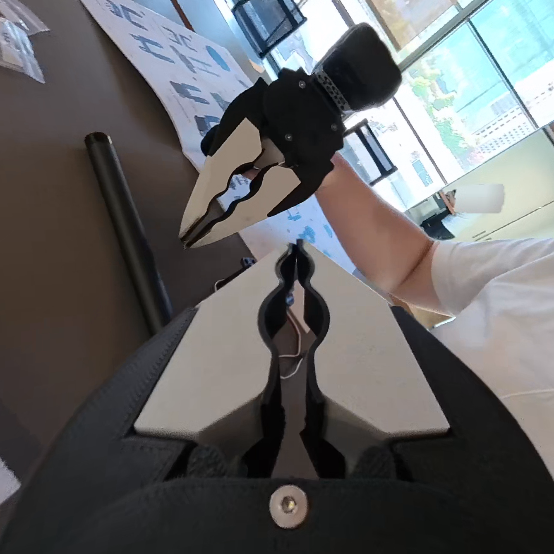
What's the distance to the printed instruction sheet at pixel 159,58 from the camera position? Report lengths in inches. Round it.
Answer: 14in.
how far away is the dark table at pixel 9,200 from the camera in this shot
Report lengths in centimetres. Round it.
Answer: 18cm.
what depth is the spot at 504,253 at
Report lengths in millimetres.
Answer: 351mm.
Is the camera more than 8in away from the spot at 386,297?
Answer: Yep.
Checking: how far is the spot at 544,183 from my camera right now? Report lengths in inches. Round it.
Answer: 90in.
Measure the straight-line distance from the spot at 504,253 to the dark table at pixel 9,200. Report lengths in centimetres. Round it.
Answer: 43cm.
